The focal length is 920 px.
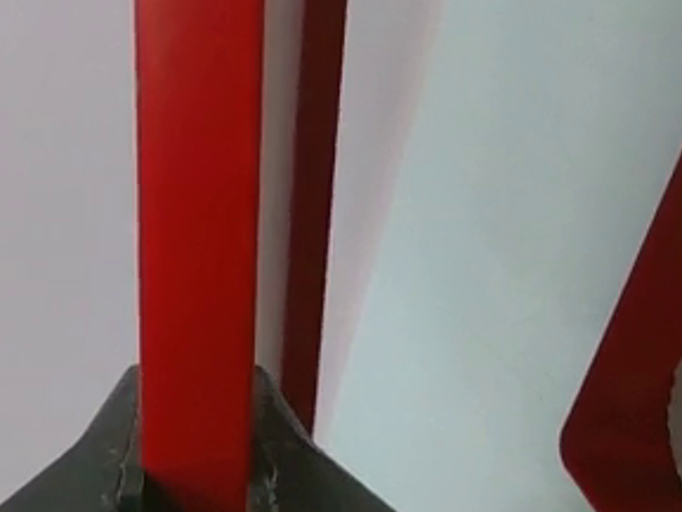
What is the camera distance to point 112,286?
2.251 feet

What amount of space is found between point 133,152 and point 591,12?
1.064 ft

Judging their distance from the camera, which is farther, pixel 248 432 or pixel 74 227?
pixel 74 227

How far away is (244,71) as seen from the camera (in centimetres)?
8.5

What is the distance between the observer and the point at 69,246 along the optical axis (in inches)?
26.16

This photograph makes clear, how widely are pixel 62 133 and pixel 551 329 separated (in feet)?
1.175

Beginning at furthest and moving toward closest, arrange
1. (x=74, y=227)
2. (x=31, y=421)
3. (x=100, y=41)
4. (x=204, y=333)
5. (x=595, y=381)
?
(x=31, y=421)
(x=74, y=227)
(x=100, y=41)
(x=595, y=381)
(x=204, y=333)

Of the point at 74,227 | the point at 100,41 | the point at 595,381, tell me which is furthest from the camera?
the point at 74,227

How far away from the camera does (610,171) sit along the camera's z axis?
1.470 feet

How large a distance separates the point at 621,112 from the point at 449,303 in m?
0.180

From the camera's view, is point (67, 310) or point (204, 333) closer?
point (204, 333)

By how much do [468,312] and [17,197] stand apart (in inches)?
12.81

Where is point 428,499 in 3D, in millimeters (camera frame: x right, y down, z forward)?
(52, 149, 576)

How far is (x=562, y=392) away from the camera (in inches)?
18.13

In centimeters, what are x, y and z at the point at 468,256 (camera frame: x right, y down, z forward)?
(7.4, 0.0, 56.8)

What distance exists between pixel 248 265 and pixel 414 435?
21.00 inches

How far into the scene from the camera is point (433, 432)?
1.916ft

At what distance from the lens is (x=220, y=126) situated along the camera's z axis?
8.6 cm

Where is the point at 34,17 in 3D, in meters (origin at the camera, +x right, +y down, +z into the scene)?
(-0.205, -0.160, 0.597)

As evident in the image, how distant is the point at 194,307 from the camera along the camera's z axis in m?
0.091

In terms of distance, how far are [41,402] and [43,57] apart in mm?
274

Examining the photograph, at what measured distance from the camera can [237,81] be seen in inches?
3.33

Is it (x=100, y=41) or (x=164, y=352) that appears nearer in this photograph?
(x=164, y=352)
